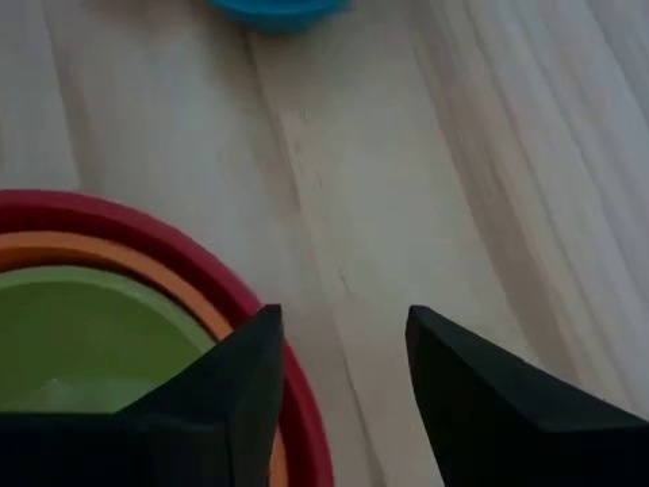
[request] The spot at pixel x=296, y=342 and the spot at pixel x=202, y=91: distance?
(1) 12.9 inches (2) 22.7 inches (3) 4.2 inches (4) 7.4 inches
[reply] (4)
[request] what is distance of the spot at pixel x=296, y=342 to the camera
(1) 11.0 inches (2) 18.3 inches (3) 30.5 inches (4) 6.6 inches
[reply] (1)
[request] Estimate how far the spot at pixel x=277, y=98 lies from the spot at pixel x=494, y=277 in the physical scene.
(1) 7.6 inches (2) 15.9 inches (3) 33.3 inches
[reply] (1)
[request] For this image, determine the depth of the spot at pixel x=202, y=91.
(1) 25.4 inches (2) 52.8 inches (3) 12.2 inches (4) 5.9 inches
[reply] (3)
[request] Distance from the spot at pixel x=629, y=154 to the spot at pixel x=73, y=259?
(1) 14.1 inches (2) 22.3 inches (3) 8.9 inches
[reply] (1)
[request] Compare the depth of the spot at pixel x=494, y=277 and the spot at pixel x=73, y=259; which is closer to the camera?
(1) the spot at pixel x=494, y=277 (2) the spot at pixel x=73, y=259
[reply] (2)
